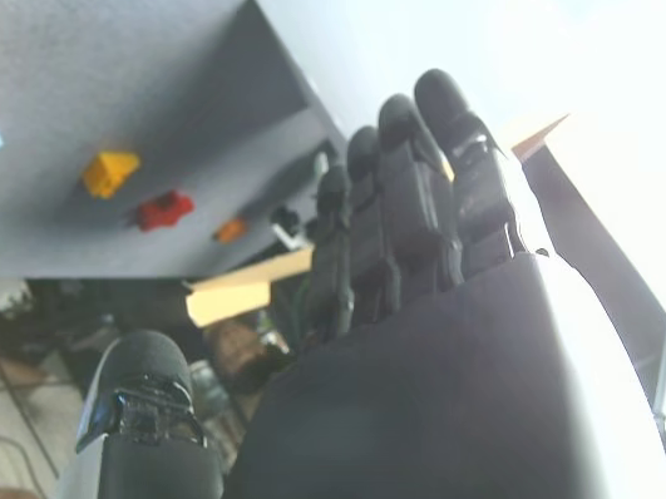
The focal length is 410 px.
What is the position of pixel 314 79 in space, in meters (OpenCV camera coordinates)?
(-0.011, -0.100, 0.244)

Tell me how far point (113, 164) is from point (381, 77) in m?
0.220

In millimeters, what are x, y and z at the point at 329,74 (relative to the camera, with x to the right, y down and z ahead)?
(-2, -103, 243)

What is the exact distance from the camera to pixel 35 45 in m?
0.214

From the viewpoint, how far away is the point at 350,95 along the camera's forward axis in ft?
0.787

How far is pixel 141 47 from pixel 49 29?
0.165ft

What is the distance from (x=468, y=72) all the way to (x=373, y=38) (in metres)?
0.059

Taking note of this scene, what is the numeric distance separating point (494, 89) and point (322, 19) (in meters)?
0.109

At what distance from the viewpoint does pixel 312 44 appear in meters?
0.246

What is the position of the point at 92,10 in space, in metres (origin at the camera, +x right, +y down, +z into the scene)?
(-0.123, -0.123, 0.213)

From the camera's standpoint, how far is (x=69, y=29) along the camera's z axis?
216mm

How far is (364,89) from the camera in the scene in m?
0.239

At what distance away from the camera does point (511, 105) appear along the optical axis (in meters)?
0.224

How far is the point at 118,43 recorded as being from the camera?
0.786 feet

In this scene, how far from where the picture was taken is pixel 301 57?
247mm

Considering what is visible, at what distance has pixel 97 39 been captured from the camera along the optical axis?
0.756 feet
